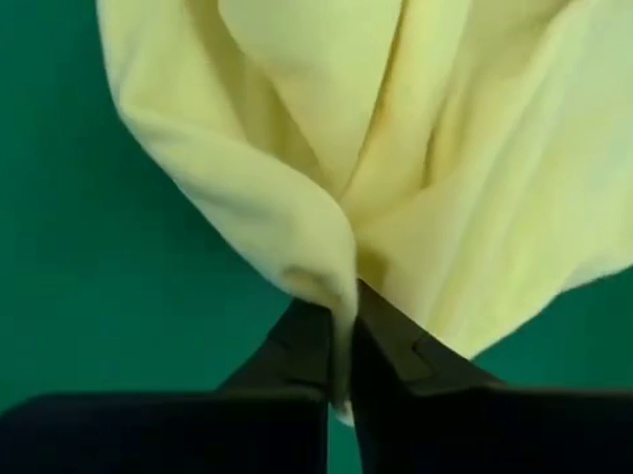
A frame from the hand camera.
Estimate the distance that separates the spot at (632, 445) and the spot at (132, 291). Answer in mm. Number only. 124
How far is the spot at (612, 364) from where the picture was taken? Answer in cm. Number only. 20.7
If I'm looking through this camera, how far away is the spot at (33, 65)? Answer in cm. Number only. 10.5
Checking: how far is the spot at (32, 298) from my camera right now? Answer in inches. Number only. 4.7
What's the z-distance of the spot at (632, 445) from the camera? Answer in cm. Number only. 3.7
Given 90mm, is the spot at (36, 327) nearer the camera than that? no
